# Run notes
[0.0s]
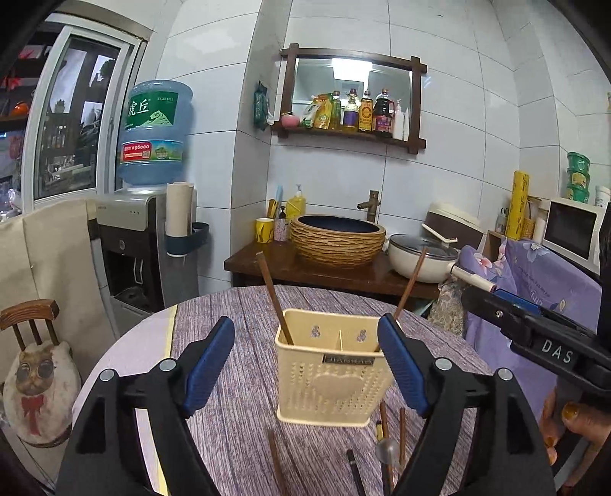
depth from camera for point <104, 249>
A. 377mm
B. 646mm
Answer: B
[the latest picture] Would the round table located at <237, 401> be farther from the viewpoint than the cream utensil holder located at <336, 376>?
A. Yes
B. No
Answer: A
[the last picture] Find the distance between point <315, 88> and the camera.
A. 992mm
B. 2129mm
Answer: A
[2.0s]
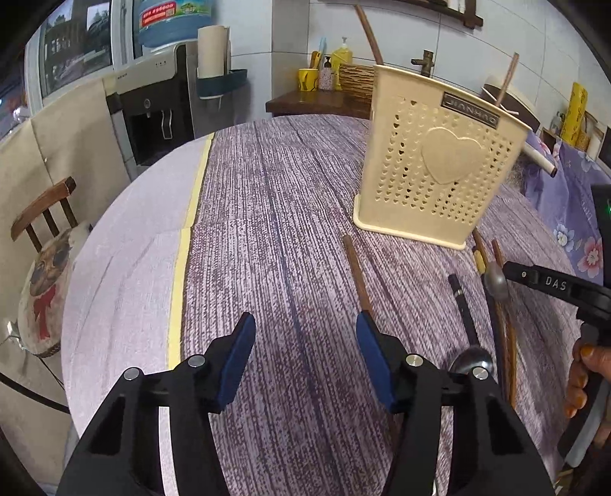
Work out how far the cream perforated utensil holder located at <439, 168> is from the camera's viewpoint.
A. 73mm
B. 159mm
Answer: B
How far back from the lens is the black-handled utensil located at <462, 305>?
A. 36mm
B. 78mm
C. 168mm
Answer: C
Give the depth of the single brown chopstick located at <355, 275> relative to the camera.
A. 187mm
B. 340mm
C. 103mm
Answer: A
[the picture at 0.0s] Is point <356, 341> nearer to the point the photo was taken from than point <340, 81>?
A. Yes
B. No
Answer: A
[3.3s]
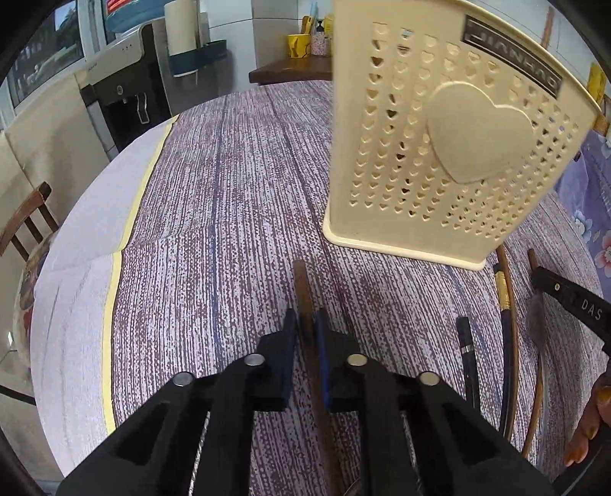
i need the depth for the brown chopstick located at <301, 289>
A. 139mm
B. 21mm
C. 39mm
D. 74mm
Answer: A
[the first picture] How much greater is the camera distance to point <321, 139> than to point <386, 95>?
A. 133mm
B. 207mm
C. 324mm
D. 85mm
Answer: B
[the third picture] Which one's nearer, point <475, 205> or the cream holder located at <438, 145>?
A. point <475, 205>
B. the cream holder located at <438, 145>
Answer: B
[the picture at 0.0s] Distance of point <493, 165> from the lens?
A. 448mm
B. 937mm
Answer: B
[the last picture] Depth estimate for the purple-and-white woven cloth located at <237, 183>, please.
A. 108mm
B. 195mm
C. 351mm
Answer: B
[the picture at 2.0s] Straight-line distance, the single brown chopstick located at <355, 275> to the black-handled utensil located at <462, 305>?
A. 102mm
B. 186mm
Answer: A
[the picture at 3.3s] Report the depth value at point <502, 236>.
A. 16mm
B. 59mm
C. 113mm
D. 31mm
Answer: C
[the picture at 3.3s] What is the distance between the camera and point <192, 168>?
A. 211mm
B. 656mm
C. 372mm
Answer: A
